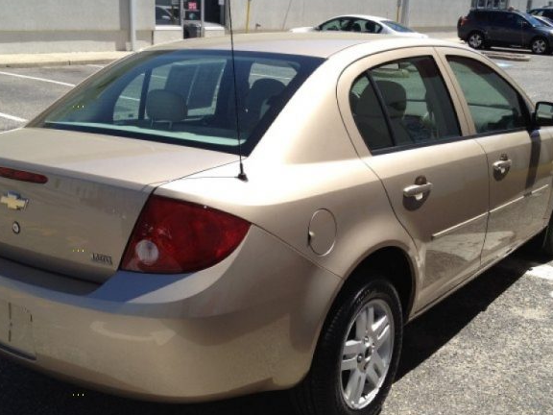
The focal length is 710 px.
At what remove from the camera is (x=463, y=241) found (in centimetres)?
356

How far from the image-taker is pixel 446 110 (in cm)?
364

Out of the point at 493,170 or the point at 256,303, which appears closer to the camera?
the point at 256,303

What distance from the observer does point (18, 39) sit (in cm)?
1856

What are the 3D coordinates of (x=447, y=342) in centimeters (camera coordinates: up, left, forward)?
(-73, -92, 384)

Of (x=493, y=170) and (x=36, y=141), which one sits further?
(x=493, y=170)

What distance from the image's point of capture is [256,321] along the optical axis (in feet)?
7.85

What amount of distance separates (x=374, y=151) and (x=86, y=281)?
132cm

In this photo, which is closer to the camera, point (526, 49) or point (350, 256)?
point (350, 256)

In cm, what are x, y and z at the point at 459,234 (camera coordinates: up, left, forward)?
(-13, -90, 350)

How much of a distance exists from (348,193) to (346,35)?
129 centimetres

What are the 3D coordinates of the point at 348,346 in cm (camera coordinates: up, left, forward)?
(-55, -28, 284)

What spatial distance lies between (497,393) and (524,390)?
0.14 metres

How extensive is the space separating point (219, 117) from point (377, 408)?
55.6 inches

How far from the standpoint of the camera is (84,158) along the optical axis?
262cm

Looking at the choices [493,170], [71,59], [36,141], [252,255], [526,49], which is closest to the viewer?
[252,255]

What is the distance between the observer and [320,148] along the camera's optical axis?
109 inches

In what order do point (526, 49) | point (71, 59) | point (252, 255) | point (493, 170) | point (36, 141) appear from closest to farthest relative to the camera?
point (252, 255)
point (36, 141)
point (493, 170)
point (71, 59)
point (526, 49)

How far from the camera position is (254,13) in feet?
82.5

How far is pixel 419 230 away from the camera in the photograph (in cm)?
314

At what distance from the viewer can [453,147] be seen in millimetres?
3512

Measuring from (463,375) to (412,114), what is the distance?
50.8 inches

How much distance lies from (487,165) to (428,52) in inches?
26.1
